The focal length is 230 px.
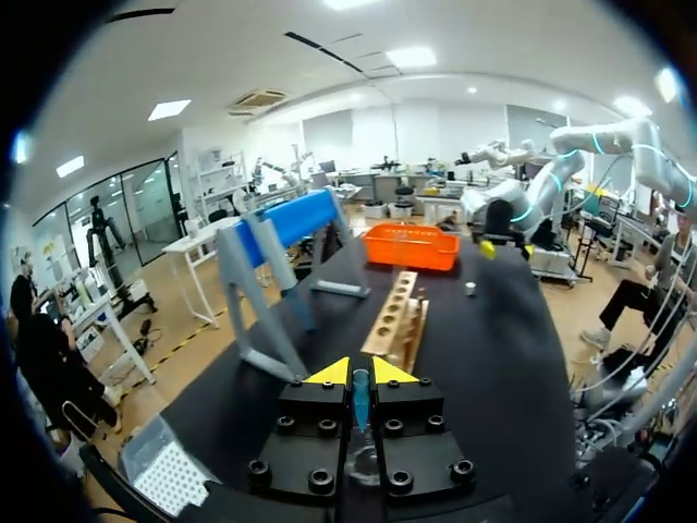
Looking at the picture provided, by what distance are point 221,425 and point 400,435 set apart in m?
0.37

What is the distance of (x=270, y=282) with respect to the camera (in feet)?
7.70

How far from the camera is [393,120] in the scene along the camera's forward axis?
4.46 metres

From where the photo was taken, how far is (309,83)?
282.5 centimetres

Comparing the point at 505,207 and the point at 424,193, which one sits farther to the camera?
the point at 424,193

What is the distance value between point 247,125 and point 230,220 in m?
4.07

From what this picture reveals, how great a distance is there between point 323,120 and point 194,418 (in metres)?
6.51

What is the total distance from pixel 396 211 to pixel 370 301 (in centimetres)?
337.4

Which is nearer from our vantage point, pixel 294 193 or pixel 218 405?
pixel 218 405

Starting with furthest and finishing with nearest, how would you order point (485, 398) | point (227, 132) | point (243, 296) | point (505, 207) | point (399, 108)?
point (399, 108), point (227, 132), point (243, 296), point (505, 207), point (485, 398)

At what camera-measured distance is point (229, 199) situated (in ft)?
13.23

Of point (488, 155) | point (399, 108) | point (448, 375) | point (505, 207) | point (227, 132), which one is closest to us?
point (448, 375)

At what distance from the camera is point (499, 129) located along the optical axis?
3582 mm

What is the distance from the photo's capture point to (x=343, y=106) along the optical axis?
4.36 meters

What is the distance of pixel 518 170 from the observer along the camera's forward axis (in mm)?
3607

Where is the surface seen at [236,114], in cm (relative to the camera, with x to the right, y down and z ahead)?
(-235.2, -304.5, 321.6)

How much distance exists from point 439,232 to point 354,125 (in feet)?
17.93

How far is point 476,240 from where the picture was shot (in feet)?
1.50

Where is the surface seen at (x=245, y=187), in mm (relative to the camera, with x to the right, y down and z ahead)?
(-2480, -1859, 4385)

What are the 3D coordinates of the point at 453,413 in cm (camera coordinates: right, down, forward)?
(14.0, 20.8, 27.6)

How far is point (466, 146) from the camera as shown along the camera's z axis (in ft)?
13.39

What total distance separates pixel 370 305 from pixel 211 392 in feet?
1.32
